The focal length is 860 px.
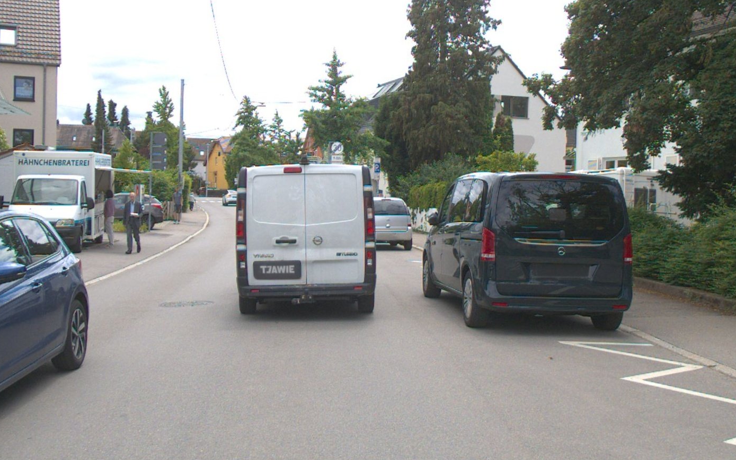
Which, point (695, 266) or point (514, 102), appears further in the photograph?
point (514, 102)

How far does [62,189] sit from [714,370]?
2051cm

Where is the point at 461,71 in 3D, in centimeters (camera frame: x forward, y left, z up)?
(4499, -493, 797)

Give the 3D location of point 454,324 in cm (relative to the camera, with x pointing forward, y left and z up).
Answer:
(1067, -107, -111)

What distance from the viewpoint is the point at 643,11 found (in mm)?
15056

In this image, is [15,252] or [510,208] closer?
[15,252]

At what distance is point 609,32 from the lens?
16.2 m

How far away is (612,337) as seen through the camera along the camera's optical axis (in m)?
9.85

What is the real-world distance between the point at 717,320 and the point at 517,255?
9.85 ft

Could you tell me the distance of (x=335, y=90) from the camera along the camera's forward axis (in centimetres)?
4288

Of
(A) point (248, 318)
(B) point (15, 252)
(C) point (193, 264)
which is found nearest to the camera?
(B) point (15, 252)

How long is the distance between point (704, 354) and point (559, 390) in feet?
8.80

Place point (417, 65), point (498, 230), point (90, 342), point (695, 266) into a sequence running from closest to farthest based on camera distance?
1. point (90, 342)
2. point (498, 230)
3. point (695, 266)
4. point (417, 65)

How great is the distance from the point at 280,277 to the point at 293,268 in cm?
20

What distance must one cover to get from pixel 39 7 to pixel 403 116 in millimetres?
22742

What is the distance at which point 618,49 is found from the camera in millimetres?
15124

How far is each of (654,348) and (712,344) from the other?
2.21ft

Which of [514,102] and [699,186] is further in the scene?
[514,102]

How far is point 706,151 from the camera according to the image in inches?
540

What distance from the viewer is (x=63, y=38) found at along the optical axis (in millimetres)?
48492

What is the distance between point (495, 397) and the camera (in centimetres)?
667

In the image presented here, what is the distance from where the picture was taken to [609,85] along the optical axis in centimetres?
1638

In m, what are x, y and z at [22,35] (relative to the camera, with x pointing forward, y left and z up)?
(47.91, 19.71, 10.59)
